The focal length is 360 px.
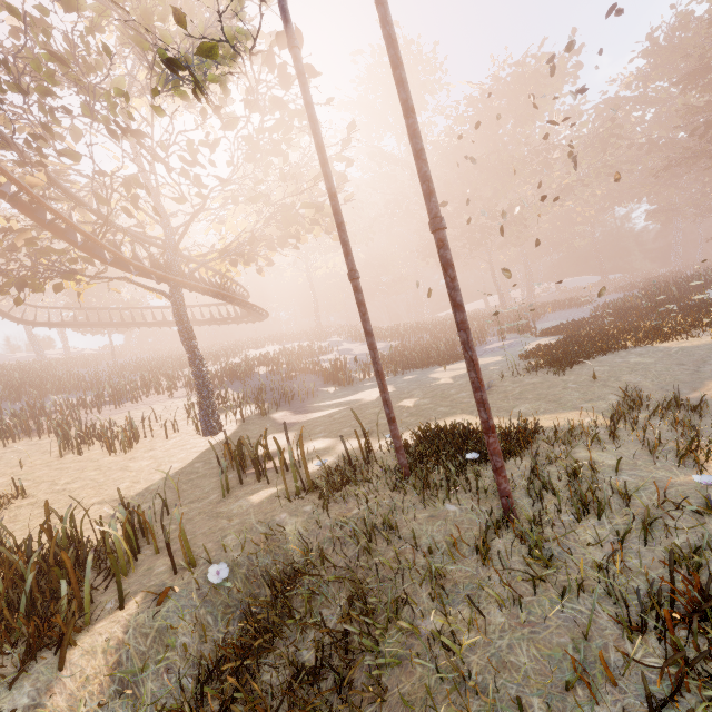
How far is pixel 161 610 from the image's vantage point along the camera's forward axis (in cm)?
470

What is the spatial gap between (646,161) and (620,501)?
2658 inches

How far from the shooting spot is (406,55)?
48.2 m

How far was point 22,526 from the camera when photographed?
9.24 m

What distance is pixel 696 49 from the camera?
151 ft

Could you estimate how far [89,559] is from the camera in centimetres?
480

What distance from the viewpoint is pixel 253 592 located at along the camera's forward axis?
16.4 feet

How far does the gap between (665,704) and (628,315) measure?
22.5m

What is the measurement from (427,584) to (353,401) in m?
12.5

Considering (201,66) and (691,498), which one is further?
(201,66)

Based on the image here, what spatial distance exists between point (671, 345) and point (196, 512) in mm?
14419

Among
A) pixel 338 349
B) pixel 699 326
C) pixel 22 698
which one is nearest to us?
pixel 22 698

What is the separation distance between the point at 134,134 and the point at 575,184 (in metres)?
58.4

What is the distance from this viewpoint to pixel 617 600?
302 cm

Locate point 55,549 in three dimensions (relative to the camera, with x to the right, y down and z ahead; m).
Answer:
(-4.85, 3.11, 5.74)

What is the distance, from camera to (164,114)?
10984mm

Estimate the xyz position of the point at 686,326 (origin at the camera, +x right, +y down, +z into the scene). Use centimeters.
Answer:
(1156, -103, 1244)

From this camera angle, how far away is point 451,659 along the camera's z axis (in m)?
3.06

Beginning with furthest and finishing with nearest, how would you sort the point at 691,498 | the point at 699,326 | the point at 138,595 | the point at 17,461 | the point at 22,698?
the point at 17,461 > the point at 699,326 > the point at 138,595 > the point at 691,498 > the point at 22,698

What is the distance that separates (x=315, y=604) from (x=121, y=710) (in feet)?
7.50

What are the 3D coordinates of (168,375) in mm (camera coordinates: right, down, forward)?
(-13271, 1378, 25203)

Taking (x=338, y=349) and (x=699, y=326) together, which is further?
(x=338, y=349)

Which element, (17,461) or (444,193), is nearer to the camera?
(17,461)
